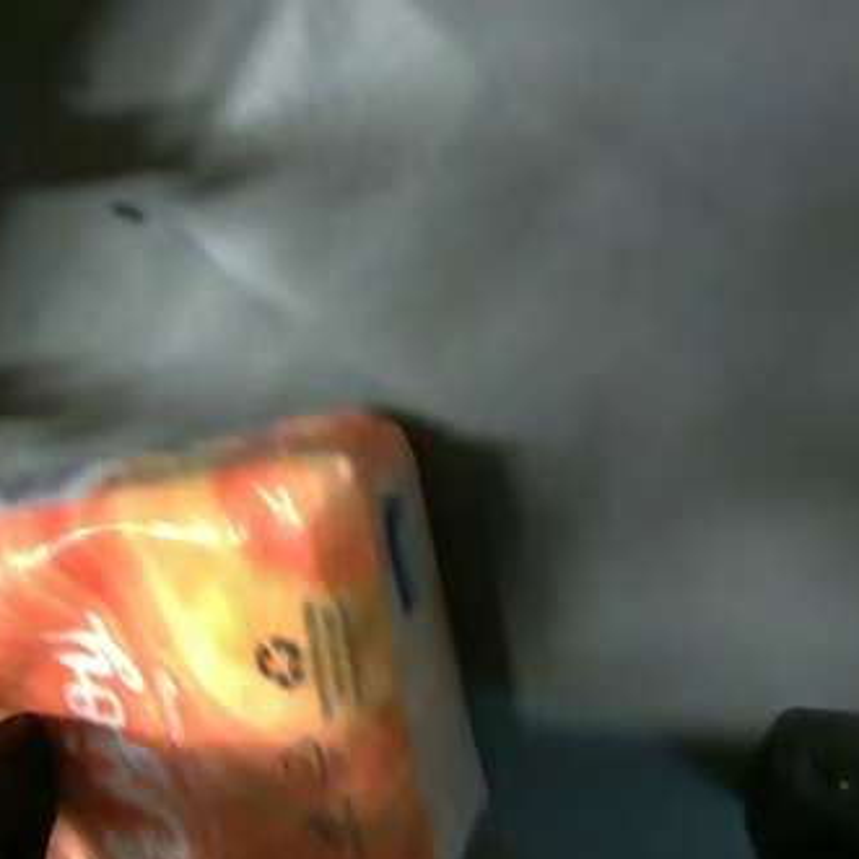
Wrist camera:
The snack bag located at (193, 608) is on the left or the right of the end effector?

Left

